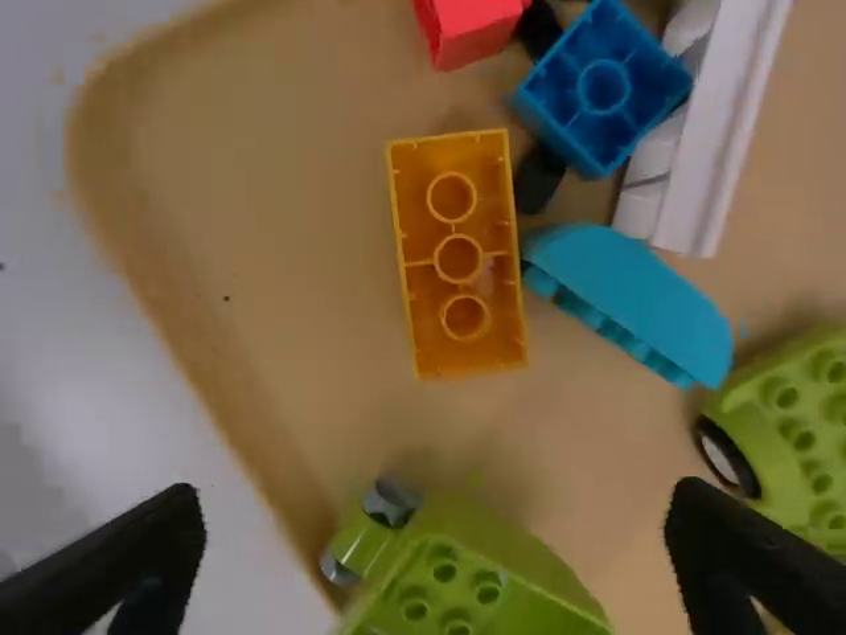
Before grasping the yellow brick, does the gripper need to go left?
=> No.
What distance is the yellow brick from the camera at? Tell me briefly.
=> I'd estimate 0.148 metres.
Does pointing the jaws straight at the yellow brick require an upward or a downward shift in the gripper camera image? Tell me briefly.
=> It's up.
